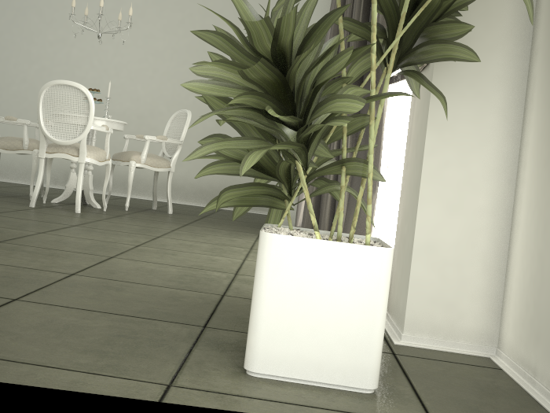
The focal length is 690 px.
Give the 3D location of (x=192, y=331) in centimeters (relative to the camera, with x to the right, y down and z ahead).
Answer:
(-25, 37, 210)

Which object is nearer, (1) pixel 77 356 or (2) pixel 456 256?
(1) pixel 77 356

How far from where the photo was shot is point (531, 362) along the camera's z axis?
202 cm

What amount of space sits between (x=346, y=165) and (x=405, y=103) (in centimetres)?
289

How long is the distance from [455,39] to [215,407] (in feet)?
4.08

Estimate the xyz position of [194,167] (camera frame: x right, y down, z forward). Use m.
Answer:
(-1.02, -0.50, 8.75)

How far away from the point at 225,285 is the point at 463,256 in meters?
1.08

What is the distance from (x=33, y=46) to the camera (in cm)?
874

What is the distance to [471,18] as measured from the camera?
7.52 feet

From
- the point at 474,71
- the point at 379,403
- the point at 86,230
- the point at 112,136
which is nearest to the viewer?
the point at 379,403

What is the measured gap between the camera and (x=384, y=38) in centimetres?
208

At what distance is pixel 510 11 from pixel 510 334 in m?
1.03

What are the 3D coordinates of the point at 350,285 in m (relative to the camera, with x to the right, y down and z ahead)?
(0.18, 0.19, 1.71)

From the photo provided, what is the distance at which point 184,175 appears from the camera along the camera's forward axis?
8.76 m

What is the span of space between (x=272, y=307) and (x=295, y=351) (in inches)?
4.6

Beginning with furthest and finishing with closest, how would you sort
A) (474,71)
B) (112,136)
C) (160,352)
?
(112,136)
(474,71)
(160,352)

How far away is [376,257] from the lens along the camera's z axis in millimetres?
1705

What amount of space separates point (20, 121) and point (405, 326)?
4.91m

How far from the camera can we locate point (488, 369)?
2.15 metres

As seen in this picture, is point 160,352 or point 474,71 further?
point 474,71

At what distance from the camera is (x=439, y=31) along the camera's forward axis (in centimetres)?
203

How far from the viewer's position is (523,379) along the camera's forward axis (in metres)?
2.05

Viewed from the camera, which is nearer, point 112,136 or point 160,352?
point 160,352
